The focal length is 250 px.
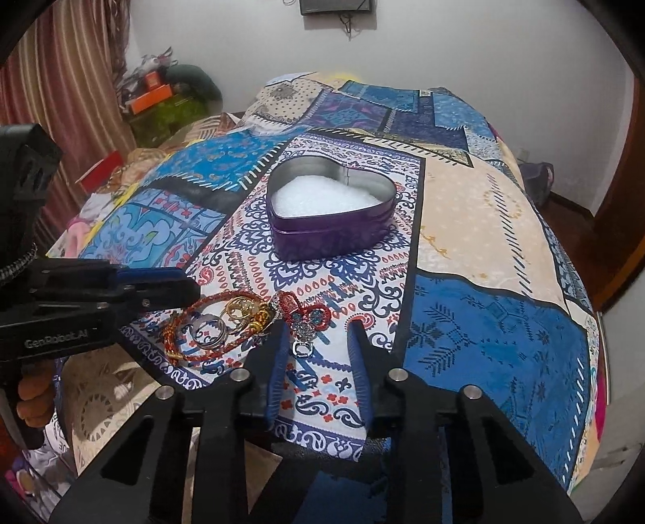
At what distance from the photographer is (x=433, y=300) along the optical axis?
0.139m

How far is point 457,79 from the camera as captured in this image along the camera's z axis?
2.978 feet

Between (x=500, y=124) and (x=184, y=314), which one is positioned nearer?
(x=184, y=314)

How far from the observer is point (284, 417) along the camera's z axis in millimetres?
89

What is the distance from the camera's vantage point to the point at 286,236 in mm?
151

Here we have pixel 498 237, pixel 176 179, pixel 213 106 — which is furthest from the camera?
pixel 213 106

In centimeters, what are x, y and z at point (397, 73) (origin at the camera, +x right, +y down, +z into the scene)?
(46.5, -107.6, 102.3)

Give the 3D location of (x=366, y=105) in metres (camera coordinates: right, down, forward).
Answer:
(0.138, -0.423, 0.548)

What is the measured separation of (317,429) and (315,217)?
111mm

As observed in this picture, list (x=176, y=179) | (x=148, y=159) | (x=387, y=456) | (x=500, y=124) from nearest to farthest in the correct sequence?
(x=387, y=456), (x=176, y=179), (x=148, y=159), (x=500, y=124)

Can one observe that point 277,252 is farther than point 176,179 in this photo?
No

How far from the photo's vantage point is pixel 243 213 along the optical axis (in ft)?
0.673

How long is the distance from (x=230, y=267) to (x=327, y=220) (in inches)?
2.88

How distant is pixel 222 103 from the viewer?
1446 mm

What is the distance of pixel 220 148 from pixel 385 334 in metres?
0.331

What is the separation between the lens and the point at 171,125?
121.8cm

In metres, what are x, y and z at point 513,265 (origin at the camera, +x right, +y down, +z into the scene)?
(0.170, -0.001, 0.163)

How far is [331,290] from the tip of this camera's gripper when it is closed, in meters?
0.029

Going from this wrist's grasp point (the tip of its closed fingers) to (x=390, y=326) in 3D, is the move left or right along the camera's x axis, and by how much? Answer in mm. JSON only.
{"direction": "right", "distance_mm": 40}

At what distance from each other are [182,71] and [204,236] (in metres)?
1.679

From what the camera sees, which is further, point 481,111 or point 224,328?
point 481,111

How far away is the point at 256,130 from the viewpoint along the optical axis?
485 mm

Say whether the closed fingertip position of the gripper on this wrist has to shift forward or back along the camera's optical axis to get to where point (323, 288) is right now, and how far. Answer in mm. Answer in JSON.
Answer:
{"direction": "forward", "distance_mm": 19}

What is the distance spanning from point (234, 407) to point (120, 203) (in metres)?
0.591

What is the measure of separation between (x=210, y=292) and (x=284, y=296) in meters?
0.052

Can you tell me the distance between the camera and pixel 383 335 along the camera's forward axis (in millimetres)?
123

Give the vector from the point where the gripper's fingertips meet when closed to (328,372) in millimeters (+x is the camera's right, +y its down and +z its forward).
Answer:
(5, 13, -20)
